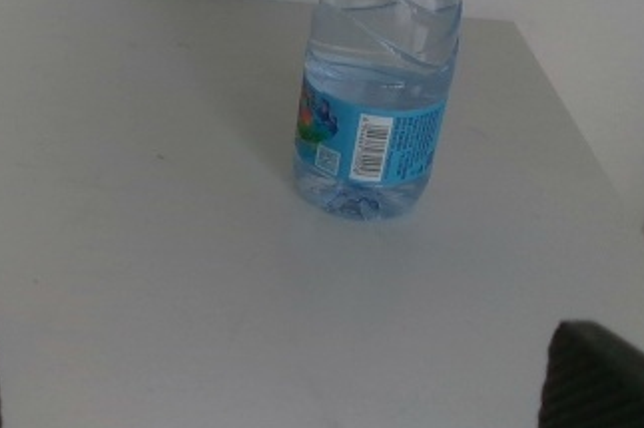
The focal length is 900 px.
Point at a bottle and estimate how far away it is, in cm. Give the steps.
Pixel: (389, 8)
Opposite edges: (313, 12), (456, 39)
Apparent span = √((456 - 313)² + (39 - 12)²) = 146 px
Real span ≈ 6.2 cm
Distance from the camera = focal length × real span / apparent span = 900 × 6.2 / 146 = 38.2 cm
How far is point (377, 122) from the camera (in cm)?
38.8
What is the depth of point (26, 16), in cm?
58.0
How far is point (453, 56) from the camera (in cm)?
39.6
